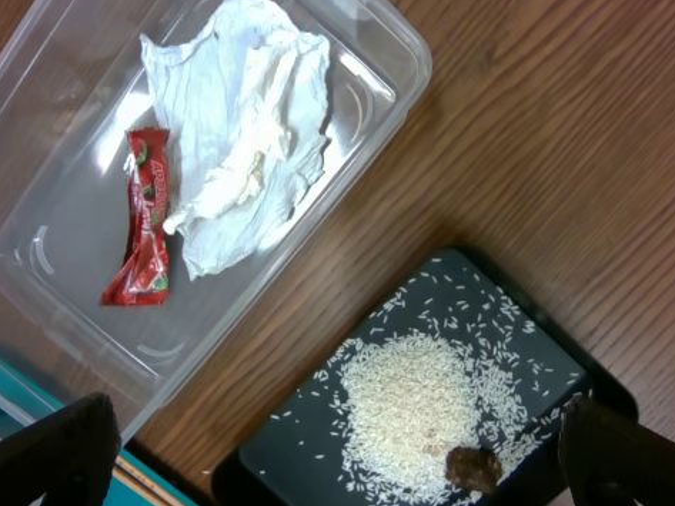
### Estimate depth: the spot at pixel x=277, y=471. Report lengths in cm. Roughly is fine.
38 cm

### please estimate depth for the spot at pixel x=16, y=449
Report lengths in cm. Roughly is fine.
7 cm

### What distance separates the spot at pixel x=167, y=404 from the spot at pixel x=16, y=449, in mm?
344 mm

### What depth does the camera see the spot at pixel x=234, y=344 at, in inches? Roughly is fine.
15 in

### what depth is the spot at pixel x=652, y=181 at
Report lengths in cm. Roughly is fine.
32 cm

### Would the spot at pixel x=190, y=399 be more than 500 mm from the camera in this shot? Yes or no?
no

